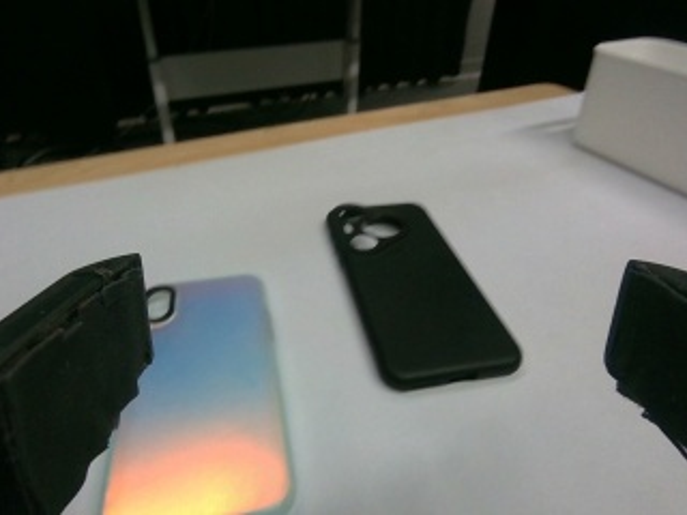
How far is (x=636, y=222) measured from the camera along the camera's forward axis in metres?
0.38

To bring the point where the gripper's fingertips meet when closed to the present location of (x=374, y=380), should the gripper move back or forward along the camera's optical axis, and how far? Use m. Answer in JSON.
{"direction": "forward", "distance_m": 0.124}

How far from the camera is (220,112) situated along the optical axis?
7.138 feet

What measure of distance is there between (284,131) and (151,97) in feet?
4.80

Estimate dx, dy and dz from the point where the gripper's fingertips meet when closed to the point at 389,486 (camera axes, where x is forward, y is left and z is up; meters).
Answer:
(0.081, -0.012, -0.088)

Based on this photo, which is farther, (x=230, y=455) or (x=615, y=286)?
(x=615, y=286)

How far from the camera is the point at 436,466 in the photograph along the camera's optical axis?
0.20 meters

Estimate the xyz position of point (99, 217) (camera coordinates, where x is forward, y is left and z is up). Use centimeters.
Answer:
(34.6, 18.3, 3.0)

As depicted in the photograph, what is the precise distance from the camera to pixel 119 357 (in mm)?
76

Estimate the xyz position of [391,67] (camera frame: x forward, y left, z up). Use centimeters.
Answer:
(248.7, -25.6, 101.3)

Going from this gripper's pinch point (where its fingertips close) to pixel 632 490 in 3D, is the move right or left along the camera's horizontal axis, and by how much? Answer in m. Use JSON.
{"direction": "right", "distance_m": 0.115}

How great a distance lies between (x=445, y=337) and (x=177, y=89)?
1.66m

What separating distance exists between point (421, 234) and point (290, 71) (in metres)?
1.65

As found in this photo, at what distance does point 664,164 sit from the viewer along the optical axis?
0.42 m

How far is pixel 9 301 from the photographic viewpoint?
0.892 feet

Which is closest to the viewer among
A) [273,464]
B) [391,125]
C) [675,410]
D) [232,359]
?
[675,410]

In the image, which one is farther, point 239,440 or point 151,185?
point 151,185

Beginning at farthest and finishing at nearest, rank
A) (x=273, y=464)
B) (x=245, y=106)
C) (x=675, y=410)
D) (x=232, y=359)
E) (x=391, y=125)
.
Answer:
(x=245, y=106) > (x=391, y=125) > (x=232, y=359) > (x=273, y=464) > (x=675, y=410)

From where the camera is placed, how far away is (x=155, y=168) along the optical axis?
453mm

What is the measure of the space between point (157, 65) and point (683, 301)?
5.691 feet

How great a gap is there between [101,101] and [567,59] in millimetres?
1430

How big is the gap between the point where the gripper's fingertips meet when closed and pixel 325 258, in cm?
20.6

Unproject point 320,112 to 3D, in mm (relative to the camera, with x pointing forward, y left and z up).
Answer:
(2221, 108, 691)

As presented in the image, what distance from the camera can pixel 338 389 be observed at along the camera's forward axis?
0.765 feet

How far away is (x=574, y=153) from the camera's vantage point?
47.7 centimetres

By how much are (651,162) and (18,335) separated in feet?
1.63

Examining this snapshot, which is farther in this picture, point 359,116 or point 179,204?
point 359,116
